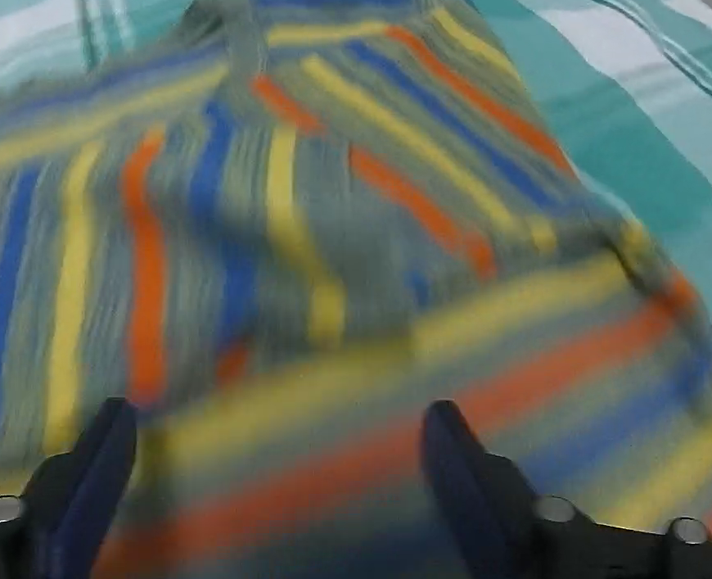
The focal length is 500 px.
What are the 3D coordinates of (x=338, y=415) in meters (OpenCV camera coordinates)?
(-0.004, 0.036, 0.141)

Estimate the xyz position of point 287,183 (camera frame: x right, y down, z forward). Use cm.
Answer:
(-2.5, -3.9, 18.3)

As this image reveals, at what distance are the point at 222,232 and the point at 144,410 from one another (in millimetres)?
68

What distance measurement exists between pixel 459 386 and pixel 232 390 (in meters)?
0.068

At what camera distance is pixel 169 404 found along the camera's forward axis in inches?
5.43

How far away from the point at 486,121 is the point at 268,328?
138 mm

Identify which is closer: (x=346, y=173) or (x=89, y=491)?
(x=89, y=491)

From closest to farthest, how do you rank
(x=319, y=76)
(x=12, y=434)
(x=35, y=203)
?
(x=12, y=434), (x=35, y=203), (x=319, y=76)

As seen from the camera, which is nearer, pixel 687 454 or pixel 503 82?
pixel 687 454

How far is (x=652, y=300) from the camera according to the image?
18.2cm

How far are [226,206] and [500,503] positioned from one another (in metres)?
0.138

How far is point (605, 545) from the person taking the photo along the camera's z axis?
7.4cm

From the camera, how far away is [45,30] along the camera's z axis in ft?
0.826

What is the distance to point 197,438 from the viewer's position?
0.134 meters

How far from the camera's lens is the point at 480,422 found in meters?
0.144

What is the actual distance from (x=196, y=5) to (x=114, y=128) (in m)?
0.104

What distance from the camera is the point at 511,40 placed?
26.9cm

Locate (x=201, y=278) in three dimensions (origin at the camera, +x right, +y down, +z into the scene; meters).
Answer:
(-0.051, -0.003, 0.160)

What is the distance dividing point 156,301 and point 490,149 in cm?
14.9

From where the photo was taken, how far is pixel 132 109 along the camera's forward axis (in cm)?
20.8

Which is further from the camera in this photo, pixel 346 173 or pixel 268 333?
pixel 346 173

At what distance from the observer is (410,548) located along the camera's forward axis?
12.2cm

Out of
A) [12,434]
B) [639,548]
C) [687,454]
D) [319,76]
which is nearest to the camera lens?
[639,548]
